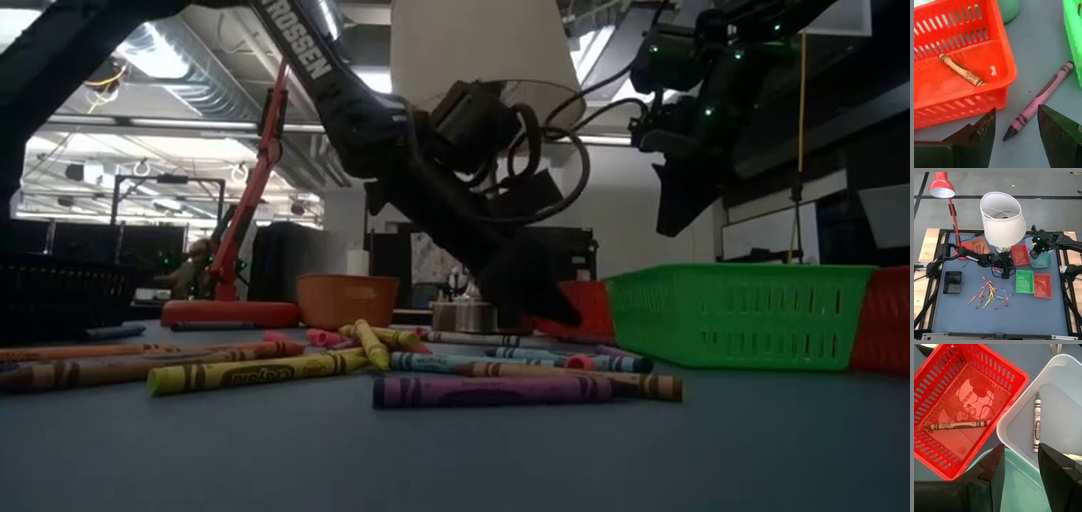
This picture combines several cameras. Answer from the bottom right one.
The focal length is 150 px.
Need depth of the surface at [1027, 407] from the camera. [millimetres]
approximately 226 mm
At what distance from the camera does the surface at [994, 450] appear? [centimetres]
approximately 9.3 cm
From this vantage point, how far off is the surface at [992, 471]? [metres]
approximately 0.067 m
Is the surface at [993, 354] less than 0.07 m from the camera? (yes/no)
no
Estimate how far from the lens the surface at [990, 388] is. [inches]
approximately 9.1 in
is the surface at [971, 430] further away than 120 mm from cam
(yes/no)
yes
